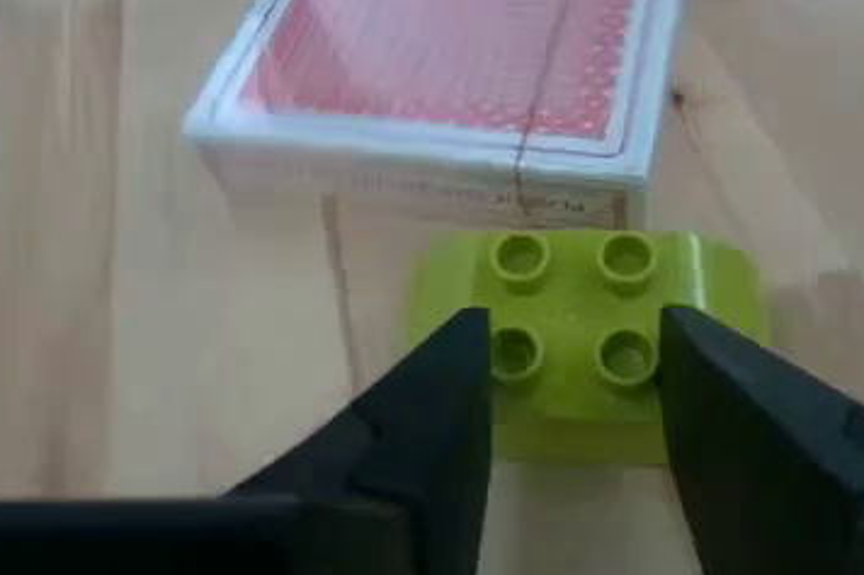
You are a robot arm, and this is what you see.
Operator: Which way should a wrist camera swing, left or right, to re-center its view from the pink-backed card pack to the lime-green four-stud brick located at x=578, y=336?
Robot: Right.
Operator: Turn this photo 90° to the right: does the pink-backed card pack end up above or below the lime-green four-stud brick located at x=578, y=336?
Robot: Above.
